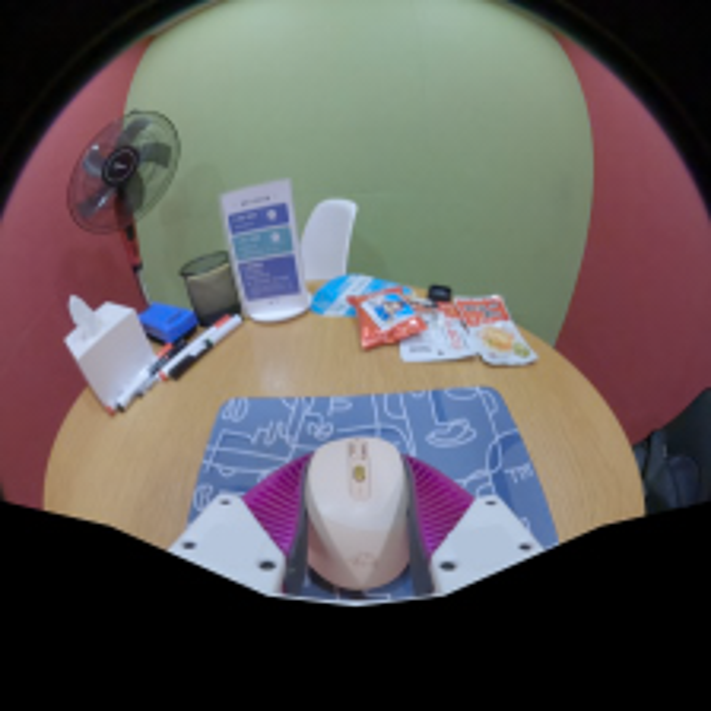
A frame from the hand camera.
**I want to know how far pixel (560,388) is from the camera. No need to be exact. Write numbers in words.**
twenty-eight centimetres

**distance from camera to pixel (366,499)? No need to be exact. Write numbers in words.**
eleven centimetres

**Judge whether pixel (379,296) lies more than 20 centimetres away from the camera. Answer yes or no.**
yes

